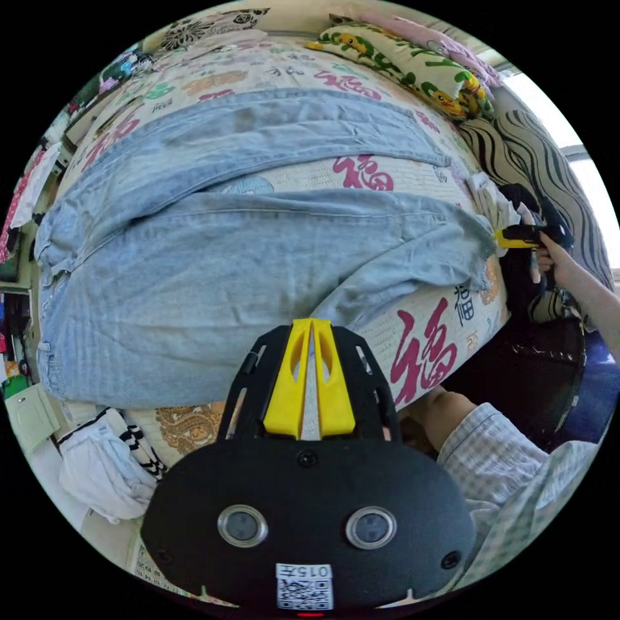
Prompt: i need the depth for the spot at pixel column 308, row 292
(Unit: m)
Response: 0.243 m

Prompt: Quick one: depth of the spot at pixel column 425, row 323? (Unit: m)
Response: 0.299 m

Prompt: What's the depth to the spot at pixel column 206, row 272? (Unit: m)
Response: 0.212 m

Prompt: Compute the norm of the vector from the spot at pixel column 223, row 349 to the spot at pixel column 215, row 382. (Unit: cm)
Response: 4.9 cm

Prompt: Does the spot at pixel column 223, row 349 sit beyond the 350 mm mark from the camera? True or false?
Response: false

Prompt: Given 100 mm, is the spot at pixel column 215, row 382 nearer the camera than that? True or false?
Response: false

